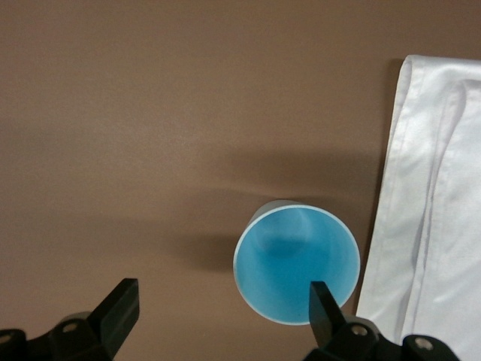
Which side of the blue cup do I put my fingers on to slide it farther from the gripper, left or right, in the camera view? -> left
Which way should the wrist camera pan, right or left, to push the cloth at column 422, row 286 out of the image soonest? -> left
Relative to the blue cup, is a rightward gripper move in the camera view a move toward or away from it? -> toward
